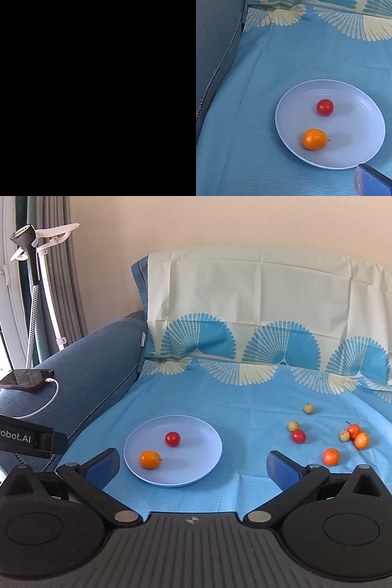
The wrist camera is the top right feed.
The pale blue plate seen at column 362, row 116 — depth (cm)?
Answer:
About 45.1 cm.
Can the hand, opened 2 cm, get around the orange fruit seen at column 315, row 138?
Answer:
No
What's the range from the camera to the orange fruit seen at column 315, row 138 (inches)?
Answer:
Close to 15.4 in.
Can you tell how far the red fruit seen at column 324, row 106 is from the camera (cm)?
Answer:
44.8 cm.
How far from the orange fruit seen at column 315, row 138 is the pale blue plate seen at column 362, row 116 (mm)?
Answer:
approx 122 mm
